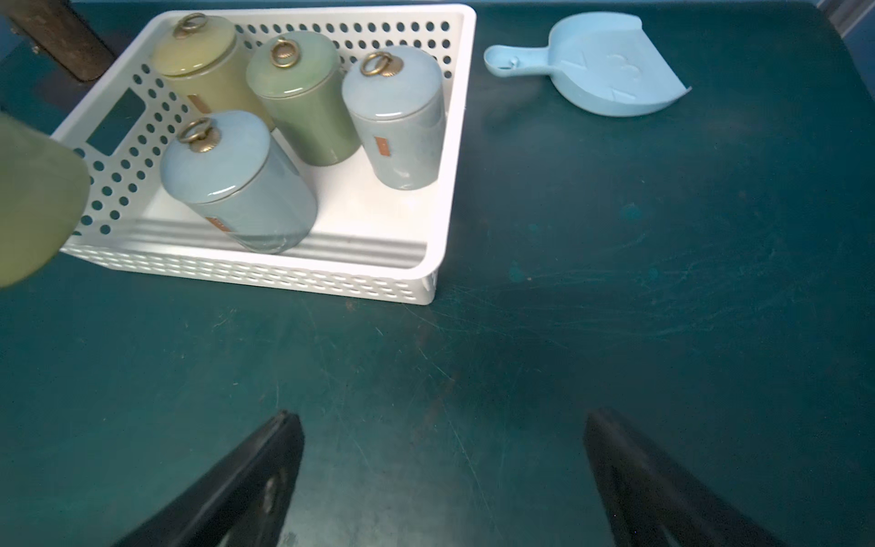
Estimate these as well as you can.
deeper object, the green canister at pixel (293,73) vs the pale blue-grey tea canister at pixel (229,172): The green canister.
